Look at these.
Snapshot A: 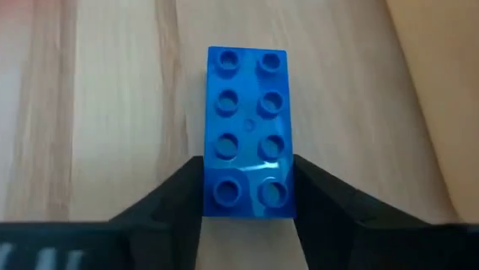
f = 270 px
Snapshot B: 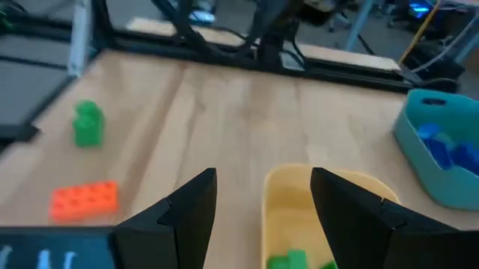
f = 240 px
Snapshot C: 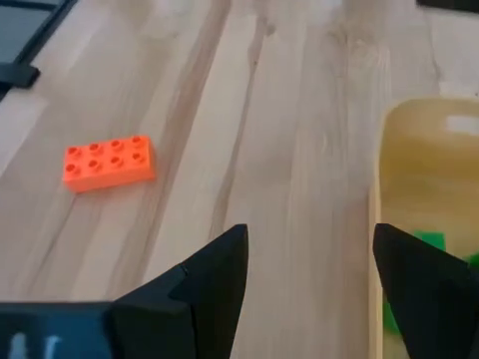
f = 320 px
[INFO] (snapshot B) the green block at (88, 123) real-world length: 0.067 meters
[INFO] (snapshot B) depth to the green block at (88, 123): 0.316 meters
